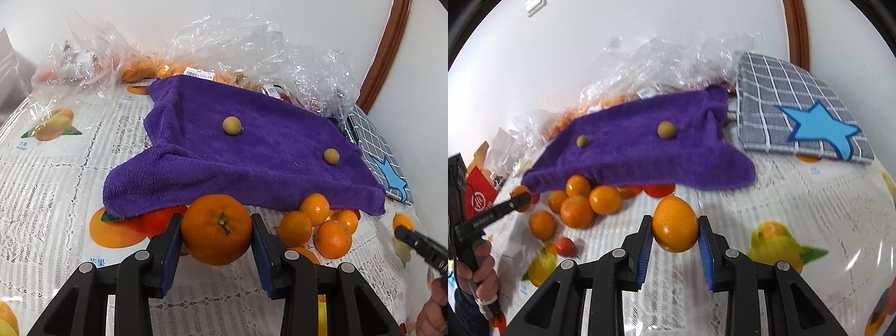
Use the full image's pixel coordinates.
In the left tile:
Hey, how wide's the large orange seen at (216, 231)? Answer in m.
0.039

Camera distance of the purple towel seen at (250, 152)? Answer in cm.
23.5

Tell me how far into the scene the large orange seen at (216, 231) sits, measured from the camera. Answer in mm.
97

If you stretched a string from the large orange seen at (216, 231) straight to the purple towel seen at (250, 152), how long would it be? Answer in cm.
15.4

